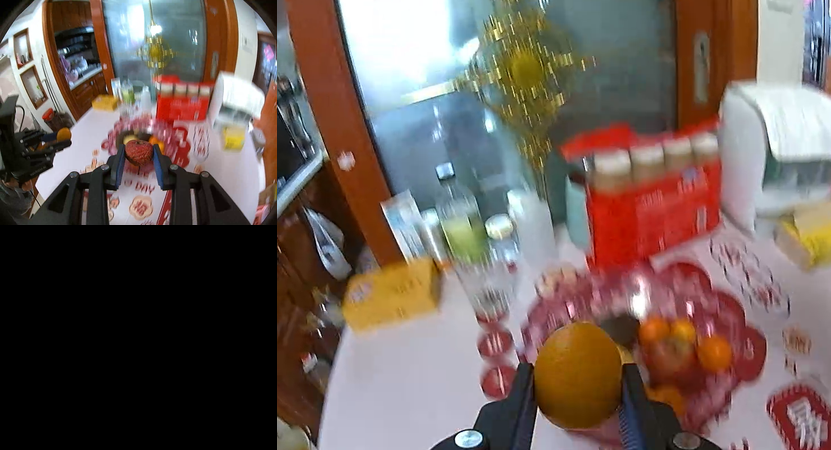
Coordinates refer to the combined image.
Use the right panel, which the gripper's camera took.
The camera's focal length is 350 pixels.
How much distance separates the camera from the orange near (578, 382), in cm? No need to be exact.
10 centimeters

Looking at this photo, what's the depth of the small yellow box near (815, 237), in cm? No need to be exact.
52 centimeters

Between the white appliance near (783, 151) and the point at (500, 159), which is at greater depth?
the point at (500, 159)

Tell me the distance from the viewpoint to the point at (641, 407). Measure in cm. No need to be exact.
8 centimeters

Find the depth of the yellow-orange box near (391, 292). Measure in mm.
551 millimeters

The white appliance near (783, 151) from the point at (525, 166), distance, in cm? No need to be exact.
48 centimeters

